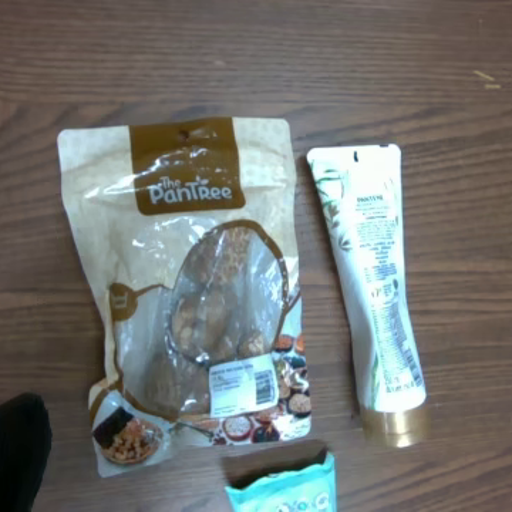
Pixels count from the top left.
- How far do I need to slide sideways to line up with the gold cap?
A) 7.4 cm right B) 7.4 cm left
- A)
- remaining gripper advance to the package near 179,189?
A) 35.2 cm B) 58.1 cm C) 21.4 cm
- C)
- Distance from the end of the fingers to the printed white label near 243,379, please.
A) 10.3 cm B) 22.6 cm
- B)
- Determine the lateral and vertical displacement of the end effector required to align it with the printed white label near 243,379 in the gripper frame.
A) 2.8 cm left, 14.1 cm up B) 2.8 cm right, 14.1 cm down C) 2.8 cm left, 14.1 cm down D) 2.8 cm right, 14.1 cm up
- C)
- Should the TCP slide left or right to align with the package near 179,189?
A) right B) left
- B)
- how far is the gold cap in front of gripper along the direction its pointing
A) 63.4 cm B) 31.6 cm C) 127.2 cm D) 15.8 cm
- D)
